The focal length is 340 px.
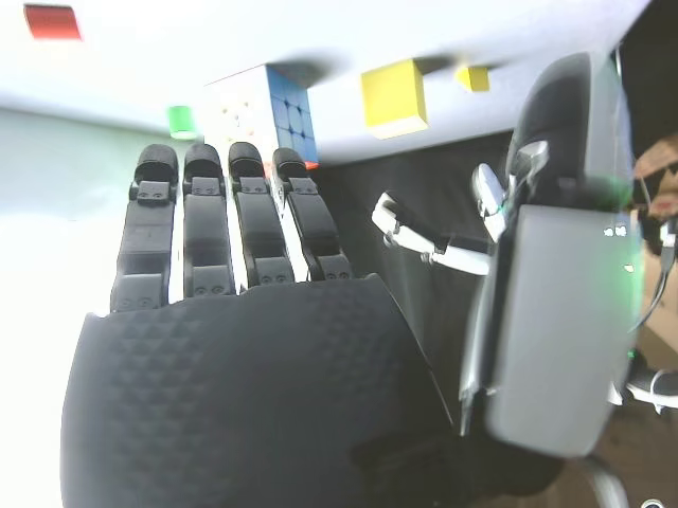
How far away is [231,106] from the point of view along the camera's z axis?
0.355 meters

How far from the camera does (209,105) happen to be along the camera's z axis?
36.3 centimetres

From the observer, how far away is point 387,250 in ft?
3.568

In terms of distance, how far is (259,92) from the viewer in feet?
1.135

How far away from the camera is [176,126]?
1.312 ft
